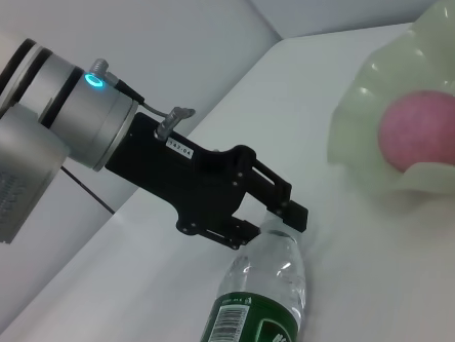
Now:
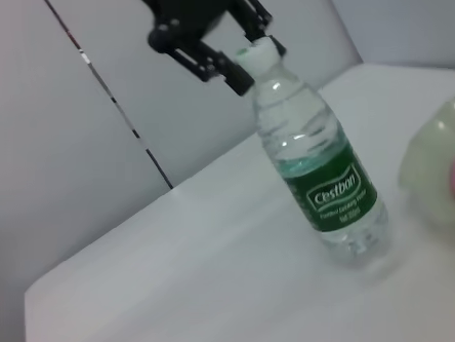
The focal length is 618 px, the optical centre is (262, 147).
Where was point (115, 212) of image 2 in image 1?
[57, 253]
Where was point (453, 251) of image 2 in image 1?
[400, 220]
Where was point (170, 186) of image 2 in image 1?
[111, 211]
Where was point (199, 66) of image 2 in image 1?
moved
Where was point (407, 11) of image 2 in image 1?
out of view
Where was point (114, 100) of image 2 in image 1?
hidden
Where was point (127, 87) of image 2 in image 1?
hidden
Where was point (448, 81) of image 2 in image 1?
[366, 40]
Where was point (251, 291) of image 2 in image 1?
[205, 310]
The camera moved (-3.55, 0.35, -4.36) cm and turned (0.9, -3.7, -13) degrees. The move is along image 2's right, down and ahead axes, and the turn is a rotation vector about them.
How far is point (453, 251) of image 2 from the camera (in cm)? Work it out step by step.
Same point in image 1: (400, 220)
Lens distortion: small
Without the rotation = (400, 220) rotated by (-0.9, 3.7, 13) degrees = (421, 265)
Disparity in x = 421 - 453 = -32 px
Pixels from centre = 421 - 262 = 159 px
Depth = (focal length * move right - pixels from centre * move ahead) / disparity = (618 * (-3.55) - 159 * (-4.36)) / (-32) = (-2193.9 - (-693.24)) / (-32) = -1500.66 / (-32) = 46.9 cm
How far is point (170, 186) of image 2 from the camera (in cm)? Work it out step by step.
Same point in image 1: (111, 211)
Lens distortion: small
Without the rotation = (111, 211) rotated by (-0.9, 3.7, 13) degrees = (141, 189)
Disparity in x = 141 - 170 = -29 px
Pixels from centre = 141 - 262 = -121 px
Depth = (focal length * move right - pixels from centre * move ahead) / disparity = (618 * (-3.55) - (-121) * (-4.36)) / (-29) = (-2193.9 - 527.56) / (-29) = -2721.46 / (-29) = 93.8 cm
